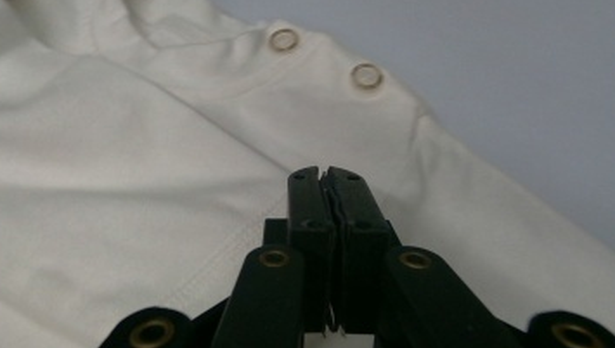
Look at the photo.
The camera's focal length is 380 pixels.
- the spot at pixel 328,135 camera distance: 13.8 cm
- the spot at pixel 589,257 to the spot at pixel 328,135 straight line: 9.3 cm
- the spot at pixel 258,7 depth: 18.5 cm
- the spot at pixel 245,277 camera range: 6.5 cm
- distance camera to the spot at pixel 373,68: 14.8 cm
